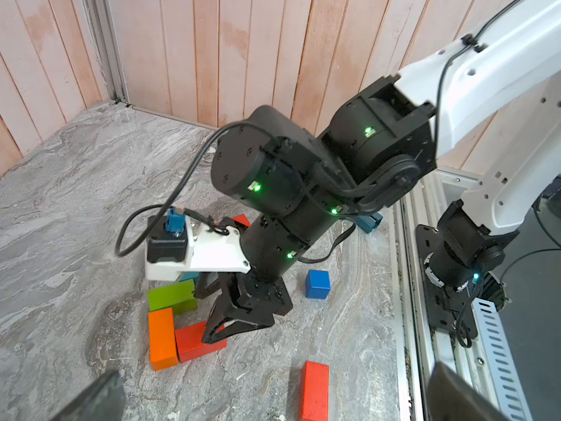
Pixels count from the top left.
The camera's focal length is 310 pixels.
Question: So how far away from us is the red block near x=315, y=373 in this picture?
Answer: 36.5 cm

Question: Give the horizontal offset in the image from the fingertips to the red block near x=315, y=373.
Answer: right: 4.8 cm

Question: Work out how far the gripper fingertips are from the small blue block near x=318, y=285.
Answer: 36.2 cm

